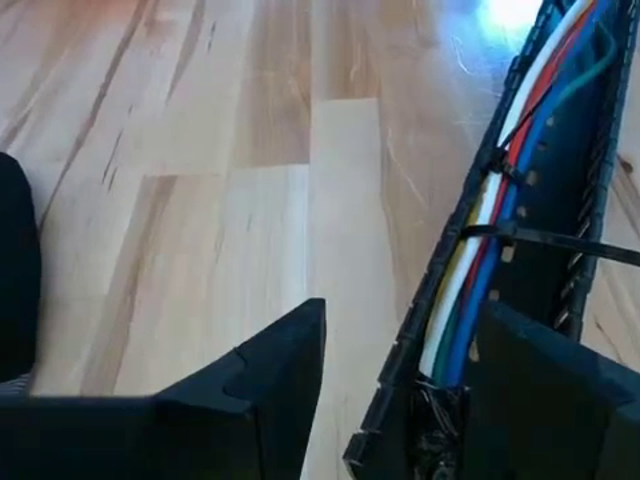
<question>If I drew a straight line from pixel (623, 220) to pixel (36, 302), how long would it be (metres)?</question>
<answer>approx 0.268 metres</answer>
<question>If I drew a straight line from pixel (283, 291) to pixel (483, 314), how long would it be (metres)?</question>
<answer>approx 0.111 metres</answer>
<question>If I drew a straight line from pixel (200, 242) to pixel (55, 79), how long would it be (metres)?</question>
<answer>approx 0.176 metres</answer>
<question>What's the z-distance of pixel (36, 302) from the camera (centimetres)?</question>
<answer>It's about 19.0 centimetres away.</answer>
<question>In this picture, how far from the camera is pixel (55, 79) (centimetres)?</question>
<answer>Roughly 29.5 centimetres.</answer>
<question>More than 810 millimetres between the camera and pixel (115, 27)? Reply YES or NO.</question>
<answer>NO</answer>
